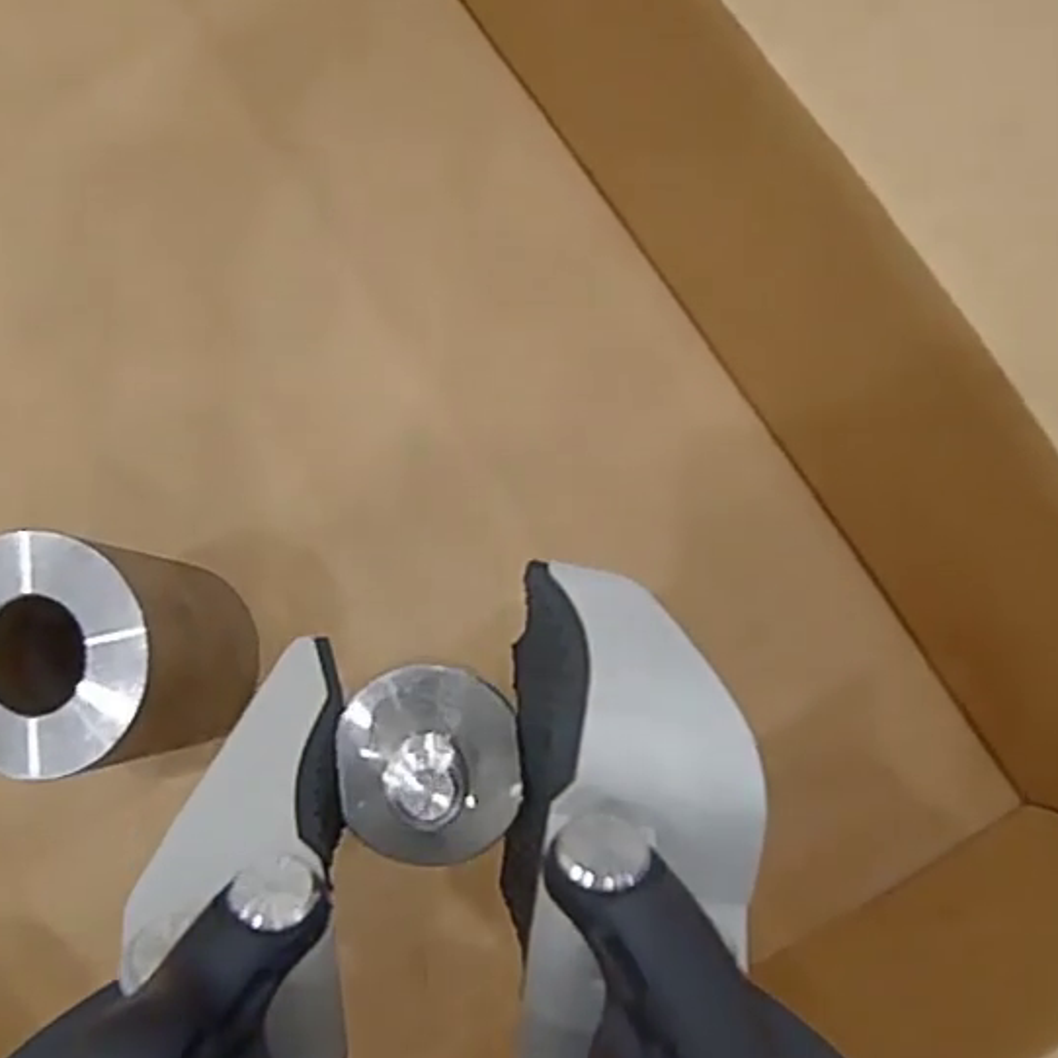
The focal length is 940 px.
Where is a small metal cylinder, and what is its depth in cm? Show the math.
Position in the image: (65, 658)
Endpoints: (88, 543), (88, 768)
Size in pixels = 768 - 543 = 225 px
Actual size ≈ 3.3 cm
Depth = focal length × actual size / size in pixels = 940 × 3.3 / 225 = 13.8 cm
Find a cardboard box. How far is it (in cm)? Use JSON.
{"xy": [992, 178], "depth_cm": 10.7}
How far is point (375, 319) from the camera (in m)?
0.183
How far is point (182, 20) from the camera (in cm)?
19.2
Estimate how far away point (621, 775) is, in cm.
9.5
